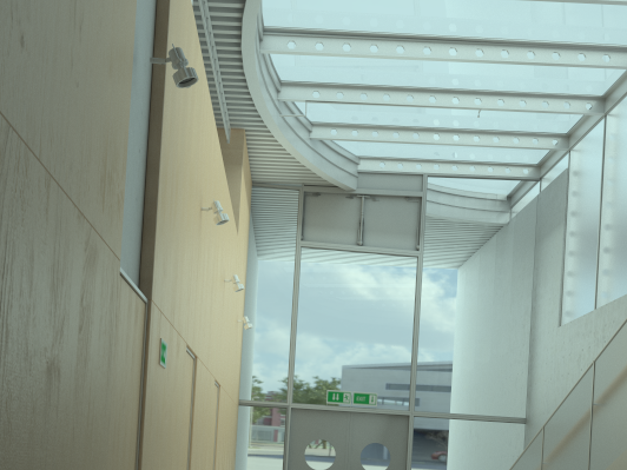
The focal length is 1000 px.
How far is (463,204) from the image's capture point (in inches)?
664

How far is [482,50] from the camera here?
470 inches

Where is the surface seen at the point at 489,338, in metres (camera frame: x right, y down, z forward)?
(2.89, 1.67, 16.38)

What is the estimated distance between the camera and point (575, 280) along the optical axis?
14176 mm

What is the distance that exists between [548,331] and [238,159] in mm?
5346

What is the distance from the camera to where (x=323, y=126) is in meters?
15.3

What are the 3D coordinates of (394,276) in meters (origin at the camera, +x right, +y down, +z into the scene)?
(1.32, 0.67, 16.56)

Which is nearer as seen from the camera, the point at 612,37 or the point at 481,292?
the point at 612,37

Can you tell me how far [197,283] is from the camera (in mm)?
8120

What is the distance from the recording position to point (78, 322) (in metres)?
3.68

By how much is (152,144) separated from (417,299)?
11.1 metres

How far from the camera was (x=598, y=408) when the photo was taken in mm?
7517

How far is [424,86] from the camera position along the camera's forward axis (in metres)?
13.5

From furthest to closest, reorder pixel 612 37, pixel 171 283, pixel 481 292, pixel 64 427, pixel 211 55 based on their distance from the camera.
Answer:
pixel 481 292 > pixel 612 37 > pixel 211 55 > pixel 171 283 > pixel 64 427

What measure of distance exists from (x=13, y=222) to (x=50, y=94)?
0.54m

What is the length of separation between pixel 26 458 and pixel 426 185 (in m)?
14.2

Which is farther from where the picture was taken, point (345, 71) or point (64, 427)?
point (345, 71)

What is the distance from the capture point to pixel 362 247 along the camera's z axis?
16604 mm

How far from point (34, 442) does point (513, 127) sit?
41.9ft

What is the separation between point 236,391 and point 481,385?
13.4 feet

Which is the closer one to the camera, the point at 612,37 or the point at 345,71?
the point at 612,37

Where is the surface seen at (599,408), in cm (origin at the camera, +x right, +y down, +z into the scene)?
(220, 130, 749)

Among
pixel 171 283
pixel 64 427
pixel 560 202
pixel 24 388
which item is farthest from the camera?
pixel 560 202
